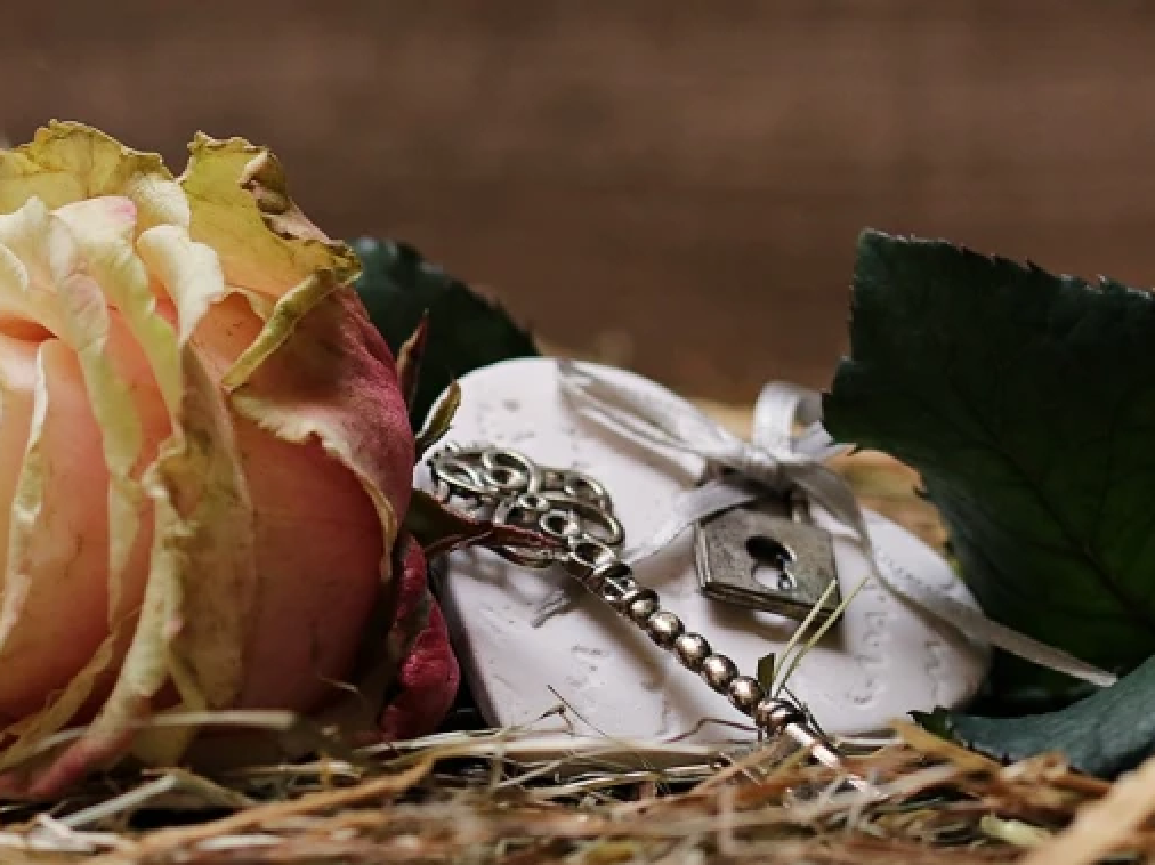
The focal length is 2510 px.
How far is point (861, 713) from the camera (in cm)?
24.7
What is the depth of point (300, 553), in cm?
21.9
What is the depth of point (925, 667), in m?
0.255
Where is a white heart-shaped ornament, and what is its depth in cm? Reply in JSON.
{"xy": [617, 656], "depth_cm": 24.4}
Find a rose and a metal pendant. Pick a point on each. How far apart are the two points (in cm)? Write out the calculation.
Rose: at (87, 478), depth ≈ 21.6 cm
Metal pendant: at (765, 560), depth ≈ 25.9 cm
Offset in the image plane ≈ 6.7 cm
Depth offset = 25.9 − 21.6 = 4.3 cm
Total distance = √(offset in the image plane² + depth offset²) = √(6.7² + 4.3²) = 8.0 cm
